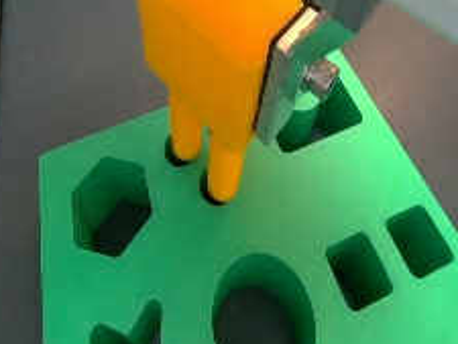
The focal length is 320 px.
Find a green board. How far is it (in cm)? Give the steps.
Location: (340, 228)
Edge pixels: (41, 224), (446, 218)
Size in the image = √((446 - 41)² + (224 - 218)²) = 405 px
Actual size ≈ 23.9 cm
Distance from the camera = focal length · actual size / size in the image = 320 · 23.9 / 405 = 18.9 cm
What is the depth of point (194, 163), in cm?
20.7
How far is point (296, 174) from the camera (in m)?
0.20
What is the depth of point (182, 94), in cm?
15.3
